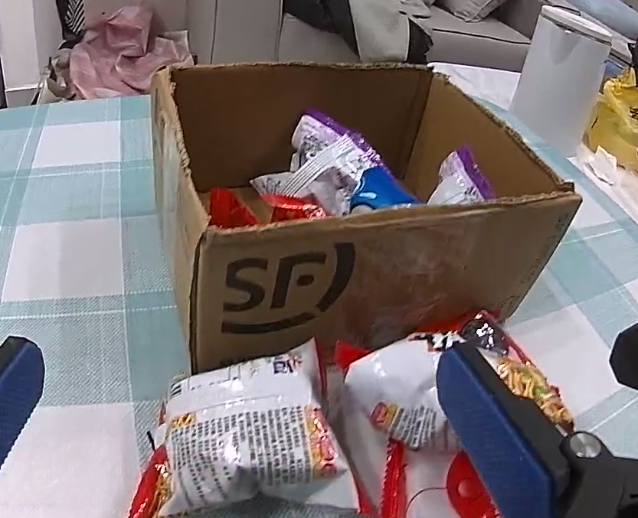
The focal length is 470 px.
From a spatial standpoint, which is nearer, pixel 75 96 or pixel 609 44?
pixel 609 44

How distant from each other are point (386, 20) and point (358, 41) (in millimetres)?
141

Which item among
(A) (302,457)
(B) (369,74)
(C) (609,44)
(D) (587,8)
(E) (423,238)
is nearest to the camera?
(A) (302,457)

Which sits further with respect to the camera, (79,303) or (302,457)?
(79,303)

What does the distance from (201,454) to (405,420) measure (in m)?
0.093

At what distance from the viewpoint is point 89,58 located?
1.604m

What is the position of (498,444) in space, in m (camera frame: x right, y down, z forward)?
(0.038, 0.038, 0.087)

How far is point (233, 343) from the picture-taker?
246 mm

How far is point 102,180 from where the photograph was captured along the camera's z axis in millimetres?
399

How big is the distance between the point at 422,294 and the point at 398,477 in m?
0.104

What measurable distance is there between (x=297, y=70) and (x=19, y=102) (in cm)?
162.0

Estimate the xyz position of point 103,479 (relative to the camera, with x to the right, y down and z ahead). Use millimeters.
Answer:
(-108, 122, 213)

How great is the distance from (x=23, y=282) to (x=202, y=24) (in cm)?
150.9

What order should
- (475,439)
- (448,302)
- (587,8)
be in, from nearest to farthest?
(475,439) → (448,302) → (587,8)

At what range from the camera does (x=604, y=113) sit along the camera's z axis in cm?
90.6

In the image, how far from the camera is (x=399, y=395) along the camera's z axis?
0.686ft

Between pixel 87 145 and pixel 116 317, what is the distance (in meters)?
0.237

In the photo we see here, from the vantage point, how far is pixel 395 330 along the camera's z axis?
0.947 feet

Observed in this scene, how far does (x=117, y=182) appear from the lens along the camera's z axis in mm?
401

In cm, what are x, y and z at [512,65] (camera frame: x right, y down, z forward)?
(83.4, -76.4, 172.4)

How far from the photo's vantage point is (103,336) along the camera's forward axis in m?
0.281

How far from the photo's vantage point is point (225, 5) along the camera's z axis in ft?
4.170

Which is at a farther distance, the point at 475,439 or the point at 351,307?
the point at 351,307
